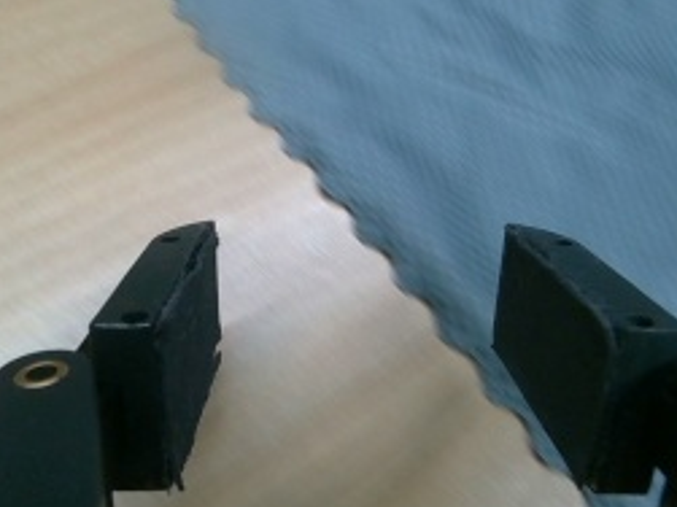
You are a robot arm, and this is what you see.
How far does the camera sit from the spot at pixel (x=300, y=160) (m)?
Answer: About 0.137 metres
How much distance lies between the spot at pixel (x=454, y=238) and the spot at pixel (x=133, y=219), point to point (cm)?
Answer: About 7.0 centimetres
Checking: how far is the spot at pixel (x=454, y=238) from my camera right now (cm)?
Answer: About 13.2 centimetres
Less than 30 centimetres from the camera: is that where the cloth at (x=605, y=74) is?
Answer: Yep
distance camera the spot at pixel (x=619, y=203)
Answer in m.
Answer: About 0.143 metres
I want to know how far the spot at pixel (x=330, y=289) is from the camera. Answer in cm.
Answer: About 12.2 centimetres
